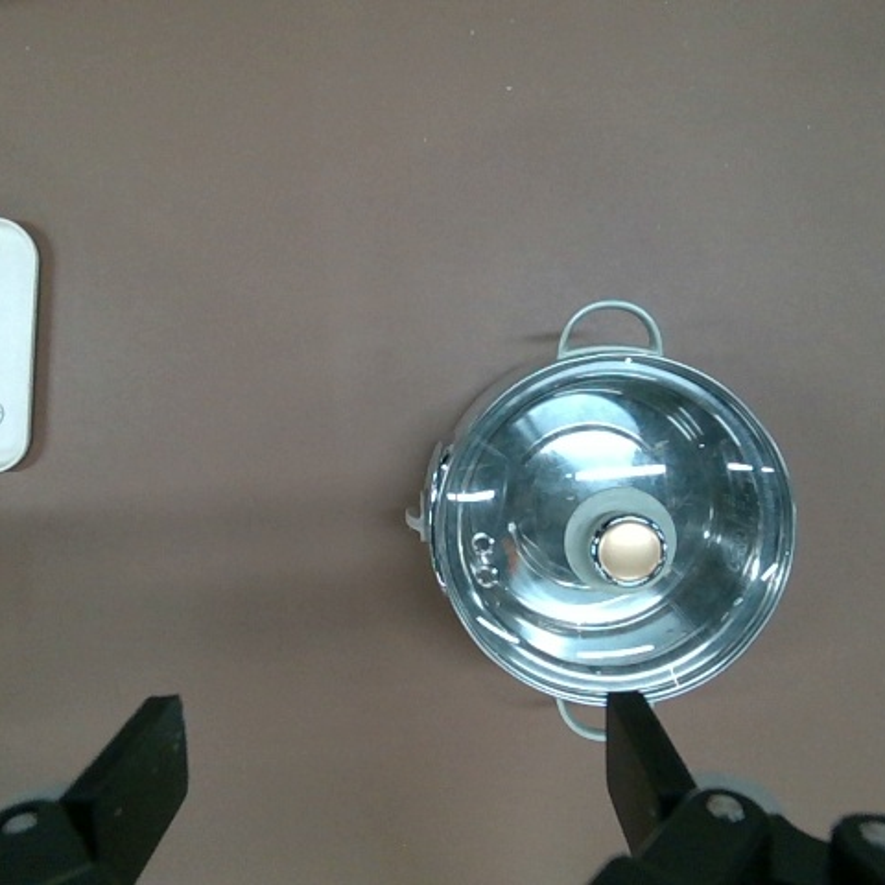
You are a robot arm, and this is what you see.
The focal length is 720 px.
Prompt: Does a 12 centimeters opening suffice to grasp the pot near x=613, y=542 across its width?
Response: No

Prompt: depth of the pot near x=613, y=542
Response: Its depth is about 43.2 centimeters.

